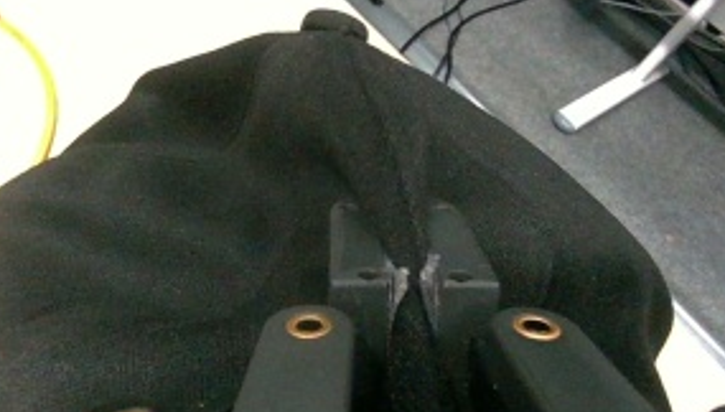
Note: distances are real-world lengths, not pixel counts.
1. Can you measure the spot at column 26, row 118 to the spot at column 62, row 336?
0.40 meters
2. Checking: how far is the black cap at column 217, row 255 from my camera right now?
0.14 meters
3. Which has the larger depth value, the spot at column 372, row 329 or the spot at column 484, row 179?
The spot at column 484, row 179
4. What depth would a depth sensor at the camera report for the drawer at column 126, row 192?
I don't see any drawer in this image.
